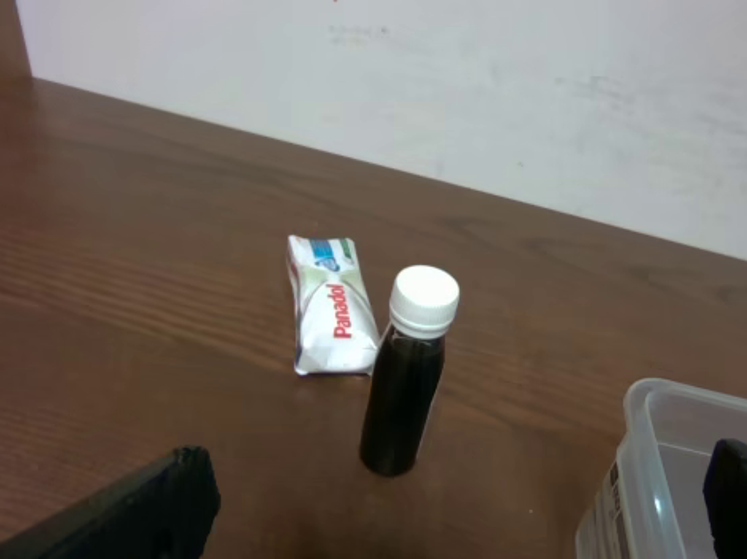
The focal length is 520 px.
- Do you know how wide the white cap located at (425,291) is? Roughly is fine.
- 28 millimetres
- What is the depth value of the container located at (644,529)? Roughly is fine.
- 160 millimetres
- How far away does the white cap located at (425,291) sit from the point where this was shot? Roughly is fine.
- 223 millimetres
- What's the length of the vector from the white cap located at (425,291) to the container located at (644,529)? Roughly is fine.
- 120 millimetres
